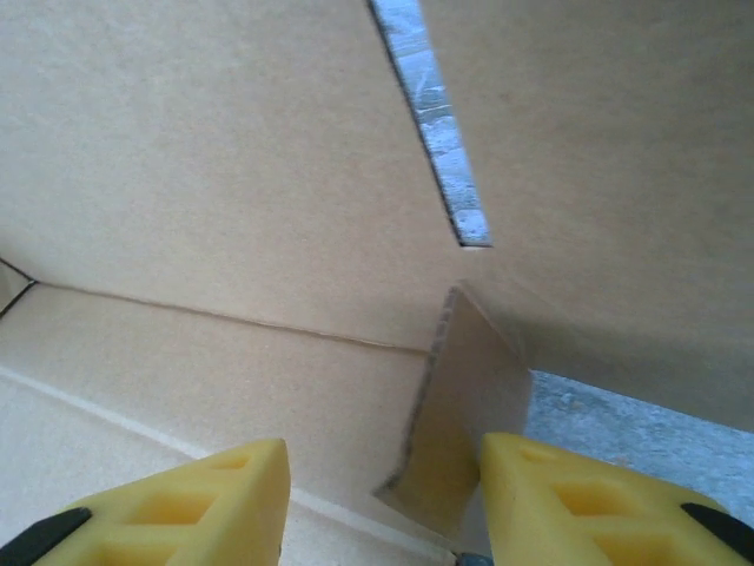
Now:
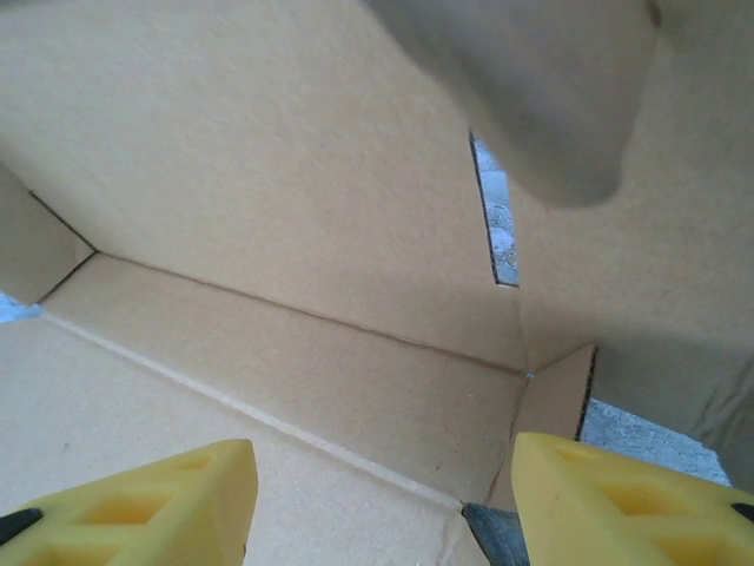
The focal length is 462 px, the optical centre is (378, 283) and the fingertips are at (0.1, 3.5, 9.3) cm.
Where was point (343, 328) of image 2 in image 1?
[298, 336]
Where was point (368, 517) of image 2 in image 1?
out of view
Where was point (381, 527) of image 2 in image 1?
out of view
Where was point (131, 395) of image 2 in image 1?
[65, 443]
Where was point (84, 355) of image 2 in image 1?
[16, 402]
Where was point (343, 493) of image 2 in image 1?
[304, 550]
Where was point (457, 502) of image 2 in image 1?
[448, 553]
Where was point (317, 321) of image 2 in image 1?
[269, 331]
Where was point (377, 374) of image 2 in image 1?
[339, 389]
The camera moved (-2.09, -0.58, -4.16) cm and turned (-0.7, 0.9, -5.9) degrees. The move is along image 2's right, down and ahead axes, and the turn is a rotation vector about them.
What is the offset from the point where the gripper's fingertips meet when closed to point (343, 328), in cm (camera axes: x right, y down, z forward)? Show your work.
Same point in image 1: (298, 336)
Lens distortion: small
Corrected for the turn = (298, 336) rotated by (0.7, -0.9, 5.9) degrees = (286, 322)
Disparity in x = 286 - 343 = -57 px
Pixels from centre = 286 - 378 = -92 px
Depth = (focal length * move right - pixels from centre * move ahead) / disparity = (462 * (-2.09) - (-92) * (-4.16)) / (-57) = (-965.58 - 382.72) / (-57) = -1348.3 / (-57) = 23.7 cm
Right of the camera = (x - centre x) * depth / focal length = (343 - 378) * 23.7 / 462 = -1.8 cm
Down from the camera = (y - centre y) * depth / focal length = (328 - 283) * 23.7 / 462 = 2.3 cm
Offset = (right, down, depth) - fingertips = (-1.8, 2.3, 23.7) - (0.1, 3.5, 9.3) = (-1.9, -1.2, 14.4) cm
Between the fingers? no
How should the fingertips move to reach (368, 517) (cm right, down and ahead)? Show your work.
Same point in image 1: out of view, so can't triangulate
Depth by eye ≈ 18.5 cm
Right of the camera = (x - centre x) * depth / focal length = (368 - 378) * 18.5 / 462 = -0.4 cm
Down from the camera = (y - centre y) * depth / focal length = (517 - 283) * 18.5 / 462 = 9.4 cm
Offset = (right, down, depth) - fingertips = (-0.4, 9.4, 18.5) - (0.1, 3.5, 9.3) = (-0.5, 5.9, 9.2) cm
Between the fingers? no
